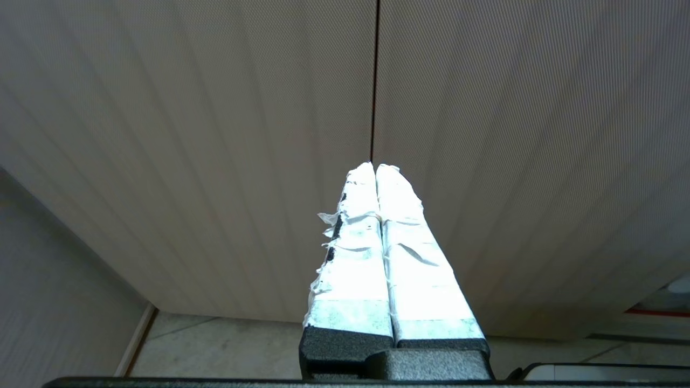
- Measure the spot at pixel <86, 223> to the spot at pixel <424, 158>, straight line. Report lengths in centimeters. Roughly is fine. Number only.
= 47
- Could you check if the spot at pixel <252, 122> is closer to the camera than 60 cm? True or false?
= true
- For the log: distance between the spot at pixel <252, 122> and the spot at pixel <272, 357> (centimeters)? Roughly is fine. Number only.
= 57
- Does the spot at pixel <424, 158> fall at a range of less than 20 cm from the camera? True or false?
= false
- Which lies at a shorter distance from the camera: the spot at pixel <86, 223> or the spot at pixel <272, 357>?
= spot at pixel <86, 223>
